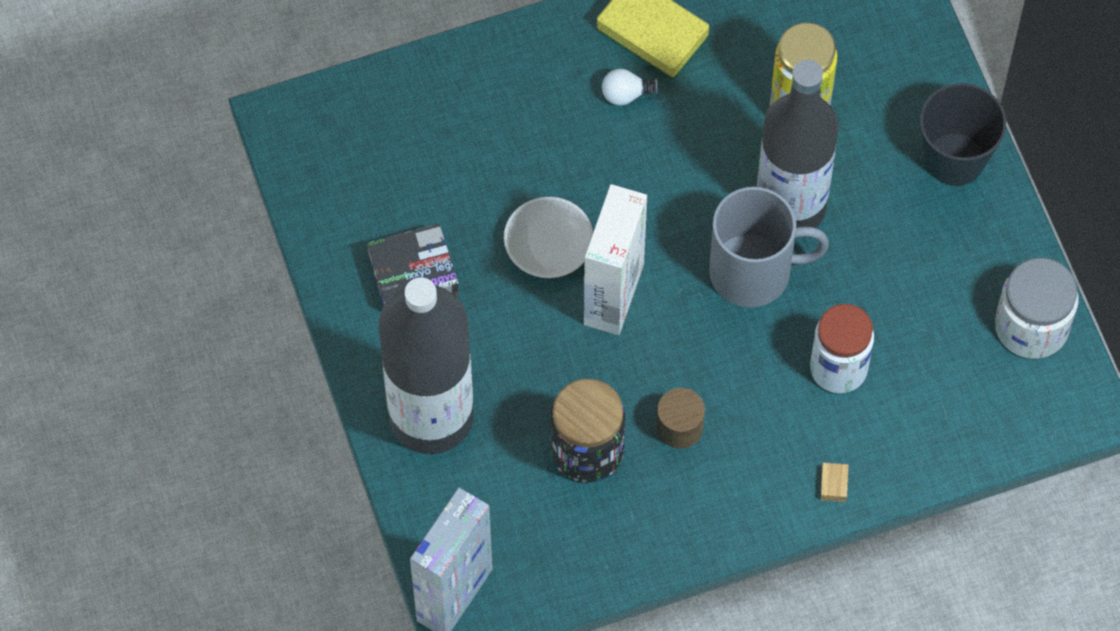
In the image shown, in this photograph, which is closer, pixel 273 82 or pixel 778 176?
pixel 778 176

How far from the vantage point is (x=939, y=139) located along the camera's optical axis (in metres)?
3.974

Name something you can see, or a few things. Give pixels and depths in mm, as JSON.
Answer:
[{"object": "jar", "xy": [1037, 308], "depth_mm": 3793}, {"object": "block", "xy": [834, 482], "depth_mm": 3803}]

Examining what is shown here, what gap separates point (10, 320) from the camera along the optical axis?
182.38 inches

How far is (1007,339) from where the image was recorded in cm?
385.5

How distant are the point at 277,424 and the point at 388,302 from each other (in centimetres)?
96.3

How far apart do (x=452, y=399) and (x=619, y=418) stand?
0.169 m

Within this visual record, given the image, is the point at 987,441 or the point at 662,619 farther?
the point at 662,619

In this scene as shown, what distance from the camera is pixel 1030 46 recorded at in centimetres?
453.0

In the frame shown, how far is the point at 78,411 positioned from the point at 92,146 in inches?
14.32

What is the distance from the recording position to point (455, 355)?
11.914 feet

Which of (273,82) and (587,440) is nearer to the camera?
(587,440)

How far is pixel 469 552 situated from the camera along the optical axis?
11.947 ft

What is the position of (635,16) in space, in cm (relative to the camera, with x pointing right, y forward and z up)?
(8.2, 400.6, 32.3)

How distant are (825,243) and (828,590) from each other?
759 millimetres

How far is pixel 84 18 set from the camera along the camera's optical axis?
189.18 inches

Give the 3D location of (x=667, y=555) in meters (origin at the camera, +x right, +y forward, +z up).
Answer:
(0.110, 3.787, -0.245)

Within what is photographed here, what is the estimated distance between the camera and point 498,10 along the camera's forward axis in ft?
15.776
